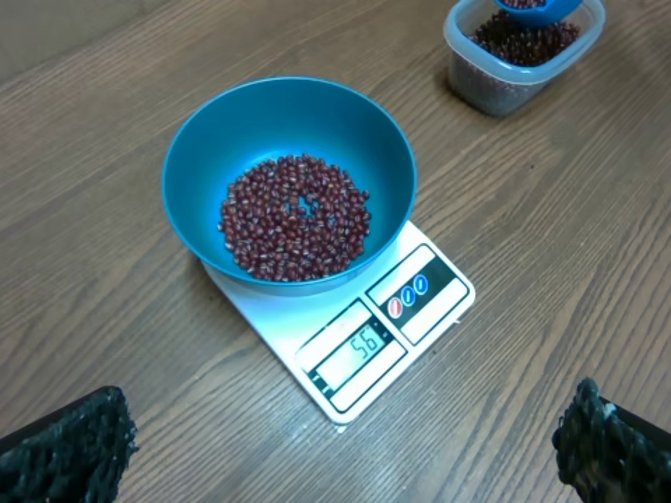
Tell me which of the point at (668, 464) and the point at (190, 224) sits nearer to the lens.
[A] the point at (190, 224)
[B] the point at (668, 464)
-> B
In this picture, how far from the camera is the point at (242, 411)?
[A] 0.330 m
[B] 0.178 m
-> A
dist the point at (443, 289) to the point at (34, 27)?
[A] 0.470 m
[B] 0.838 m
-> A
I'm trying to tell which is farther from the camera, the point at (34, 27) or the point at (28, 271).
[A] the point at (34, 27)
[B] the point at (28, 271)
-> A
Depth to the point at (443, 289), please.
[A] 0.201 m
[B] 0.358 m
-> B
